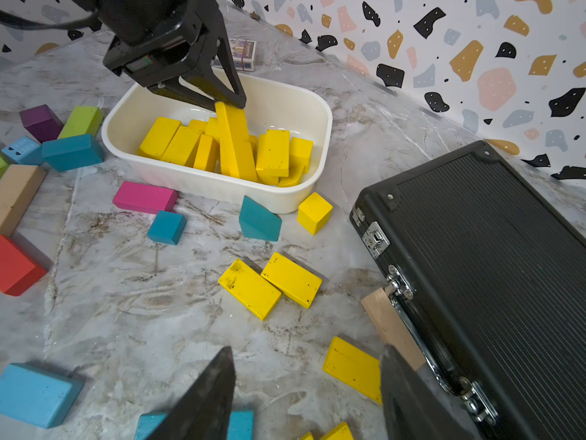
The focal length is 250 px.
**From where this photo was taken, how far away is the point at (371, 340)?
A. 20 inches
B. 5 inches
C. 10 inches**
C.

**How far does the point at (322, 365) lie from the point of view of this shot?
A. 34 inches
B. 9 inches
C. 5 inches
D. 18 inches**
B.

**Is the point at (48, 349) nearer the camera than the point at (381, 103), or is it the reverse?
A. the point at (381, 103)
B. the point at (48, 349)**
B.

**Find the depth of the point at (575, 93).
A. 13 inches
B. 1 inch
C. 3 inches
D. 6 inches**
A.

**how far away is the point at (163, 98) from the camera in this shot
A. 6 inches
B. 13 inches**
B.

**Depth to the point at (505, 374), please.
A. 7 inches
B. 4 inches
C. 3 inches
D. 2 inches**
A.

